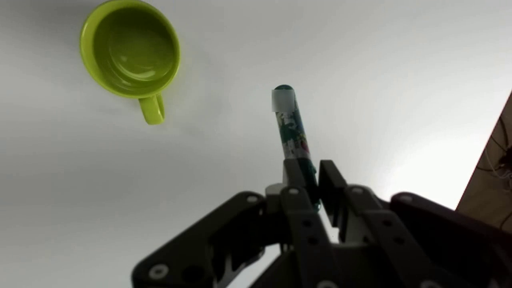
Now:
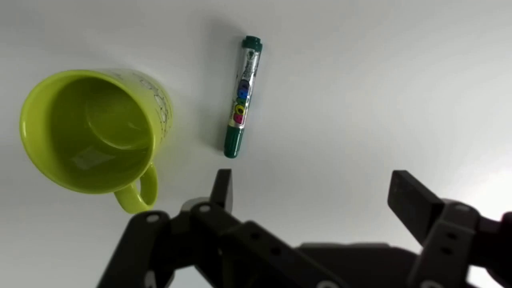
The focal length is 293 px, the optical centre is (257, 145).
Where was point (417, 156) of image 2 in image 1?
[362, 113]
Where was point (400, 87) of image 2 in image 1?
[353, 57]
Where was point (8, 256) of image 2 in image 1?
[21, 168]
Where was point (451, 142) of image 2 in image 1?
[386, 104]
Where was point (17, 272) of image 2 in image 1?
[27, 183]
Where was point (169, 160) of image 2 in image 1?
[171, 95]
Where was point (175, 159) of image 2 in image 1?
[177, 95]
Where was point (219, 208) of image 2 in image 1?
on the gripper
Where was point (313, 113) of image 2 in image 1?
[288, 69]
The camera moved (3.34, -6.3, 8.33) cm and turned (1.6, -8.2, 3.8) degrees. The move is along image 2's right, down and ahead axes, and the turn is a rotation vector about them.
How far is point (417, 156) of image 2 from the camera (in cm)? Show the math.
Same point in image 1: (362, 113)
Lens distortion: small
Corrected for the turn = (362, 113) rotated by (-1.6, 8.2, -3.8) degrees = (409, 111)
Parallax in y = 111 - 156 = -45 px
Pixels from centre = 111 - 145 = -34 px
Depth = (focal length × move down - pixels from centre × move ahead) / parallax = (293 × (-6.3) - (-34) × 8.33) / (-45) = (-1845.9 - (-283.22)) / (-45) = -1562.68 / (-45) = 34.7 cm
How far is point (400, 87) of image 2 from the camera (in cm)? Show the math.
Same point in image 1: (353, 57)
Lens distortion: small
Corrected for the turn = (353, 57) rotated by (-1.6, 8.2, -3.8) degrees = (395, 53)
Parallax in y = 53 - 87 = -34 px
Pixels from centre = 53 - 145 = -92 px
Depth = (focal length × move down - pixels from centre × move ahead) / parallax = (293 × (-6.3) - (-92) × 8.33) / (-34) = (-1845.9 - (-766.36)) / (-34) = -1079.54 / (-34) = 31.8 cm
